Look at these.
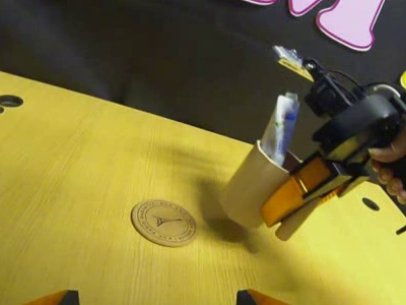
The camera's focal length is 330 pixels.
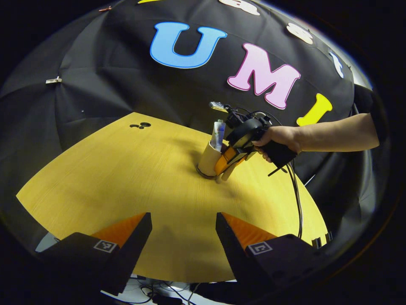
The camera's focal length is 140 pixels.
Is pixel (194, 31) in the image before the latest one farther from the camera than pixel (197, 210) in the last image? Yes
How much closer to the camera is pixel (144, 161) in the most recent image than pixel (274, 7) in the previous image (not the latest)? 168 mm
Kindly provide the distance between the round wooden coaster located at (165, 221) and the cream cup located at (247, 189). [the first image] 115 mm
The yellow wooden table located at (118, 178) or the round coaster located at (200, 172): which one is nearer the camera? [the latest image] The yellow wooden table
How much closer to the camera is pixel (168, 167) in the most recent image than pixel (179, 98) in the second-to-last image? 268 mm
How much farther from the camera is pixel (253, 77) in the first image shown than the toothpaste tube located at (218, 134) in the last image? 290 mm
